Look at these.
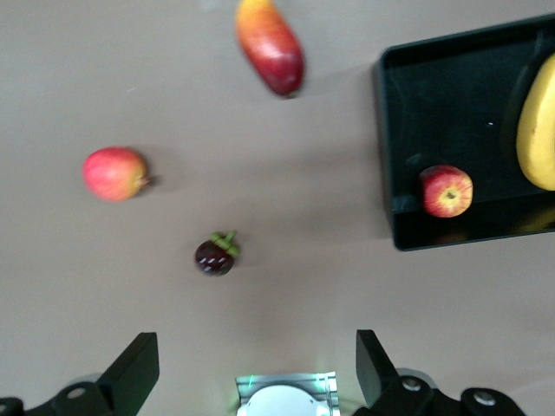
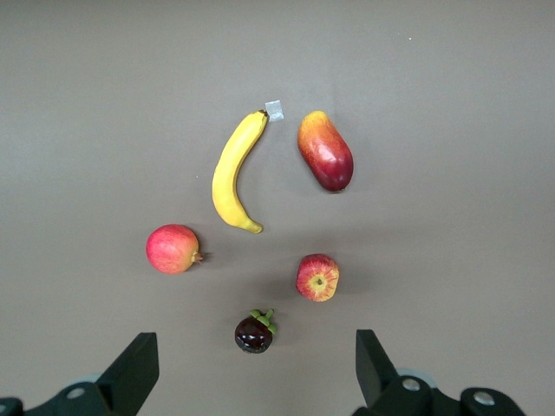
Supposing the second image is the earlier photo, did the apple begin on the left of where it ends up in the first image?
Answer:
yes
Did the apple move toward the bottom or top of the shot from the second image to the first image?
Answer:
top
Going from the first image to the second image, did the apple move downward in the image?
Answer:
yes
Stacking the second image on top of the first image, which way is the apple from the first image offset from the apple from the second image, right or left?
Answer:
right
